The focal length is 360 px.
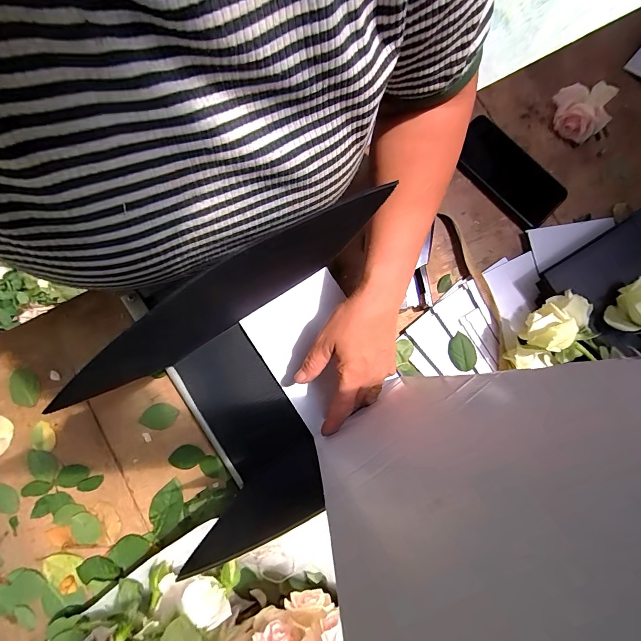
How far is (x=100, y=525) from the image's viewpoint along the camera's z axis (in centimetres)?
39.4

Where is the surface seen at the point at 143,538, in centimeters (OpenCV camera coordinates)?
(-19.5, 24.1, 39.3)

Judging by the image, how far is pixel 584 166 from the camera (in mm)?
501

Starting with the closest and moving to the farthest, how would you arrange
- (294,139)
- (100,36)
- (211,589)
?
(100,36) < (294,139) < (211,589)

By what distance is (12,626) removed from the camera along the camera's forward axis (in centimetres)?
37.9

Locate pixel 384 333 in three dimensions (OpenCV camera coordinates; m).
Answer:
(0.061, 0.013, 0.337)

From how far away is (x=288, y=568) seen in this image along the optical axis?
1.187ft

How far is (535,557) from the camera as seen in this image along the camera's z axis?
274 millimetres

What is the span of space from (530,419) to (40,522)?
50.0cm

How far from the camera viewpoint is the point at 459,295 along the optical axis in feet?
1.47

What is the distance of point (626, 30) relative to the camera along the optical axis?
552mm

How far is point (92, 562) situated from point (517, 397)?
46.3 cm

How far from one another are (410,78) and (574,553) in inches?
14.43

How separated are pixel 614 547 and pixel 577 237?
387 mm

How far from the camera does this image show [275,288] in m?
0.39

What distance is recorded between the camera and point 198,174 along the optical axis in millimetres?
191

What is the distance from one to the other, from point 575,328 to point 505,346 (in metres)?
0.08

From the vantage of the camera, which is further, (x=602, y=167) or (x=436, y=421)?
(x=602, y=167)

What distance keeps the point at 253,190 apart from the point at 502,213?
0.39 meters

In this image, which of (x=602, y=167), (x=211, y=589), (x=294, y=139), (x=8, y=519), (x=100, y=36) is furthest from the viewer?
(x=602, y=167)

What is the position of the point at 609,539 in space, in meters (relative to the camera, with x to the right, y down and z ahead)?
(0.182, 0.138, 0.223)

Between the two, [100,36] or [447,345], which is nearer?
[100,36]

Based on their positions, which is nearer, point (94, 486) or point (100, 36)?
point (100, 36)
